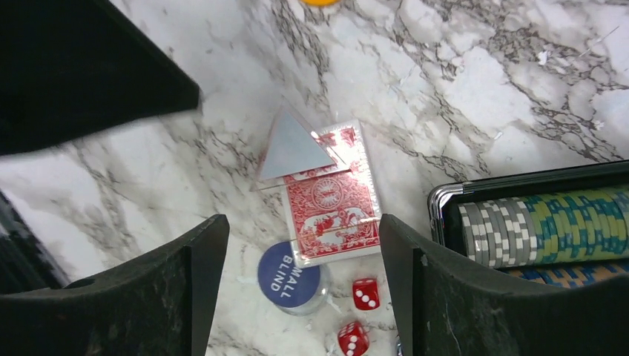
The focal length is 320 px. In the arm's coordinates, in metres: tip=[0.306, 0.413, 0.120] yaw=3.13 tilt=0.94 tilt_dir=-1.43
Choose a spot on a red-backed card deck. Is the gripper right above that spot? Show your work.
Red-backed card deck: pixel (331, 203)
Where the gripper would land: (330, 212)
Offset right in the image: about 0.000 m
Offset up in the image: about 0.006 m
Image right, in the arm's axes = (cos(yaw), sin(yaw)) = (cos(3.13), sin(3.13)) = (-1.000, 0.012)
Image up, in the arm's axes = (-sin(yaw), cos(yaw)) = (-0.012, -1.000)
Move = offset right * image right + offset up * image up = 0.000 * (-1.000, 0.012) + 0.006 * (-0.012, -1.000) = (0.000, -0.006) m
Goal = tip + move = (0.306, 0.413) + (0.000, -0.006) = (0.306, 0.407) m
Distance to move = sqrt(0.000^2 + (-0.006)^2) = 0.006 m
Lined up (within 0.02 m)? 0.006 < 0.02, so yes
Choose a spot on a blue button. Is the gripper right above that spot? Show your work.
Blue button: pixel (289, 283)
Where the gripper would land: (330, 212)
Offset right in the image: about -0.034 m
Offset up in the image: about -0.053 m
Image right, in the arm's axes = (cos(yaw), sin(yaw)) = (cos(3.13), sin(3.13)) = (-1.000, 0.012)
Image up, in the arm's axes = (-sin(yaw), cos(yaw)) = (-0.012, -1.000)
Move = offset right * image right + offset up * image up = -0.034 * (-1.000, 0.012) + (-0.053) * (-0.012, -1.000) = (0.035, 0.053) m
Goal = tip + move = (0.306, 0.413) + (0.035, 0.053) = (0.341, 0.466) m
Distance to move = sqrt(0.035^2 + 0.053^2) = 0.064 m
Lined up (within 0.02 m)? 0.064 >= 0.02, so no
